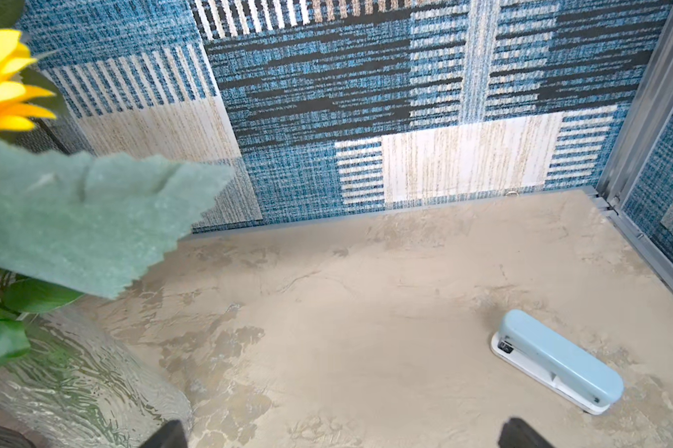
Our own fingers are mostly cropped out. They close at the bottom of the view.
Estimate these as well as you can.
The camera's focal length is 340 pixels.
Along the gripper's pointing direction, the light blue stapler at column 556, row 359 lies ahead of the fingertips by 16.6 centimetres.
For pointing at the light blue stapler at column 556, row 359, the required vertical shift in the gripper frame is down.
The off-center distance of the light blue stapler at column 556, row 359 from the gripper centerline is 18.7 centimetres right.
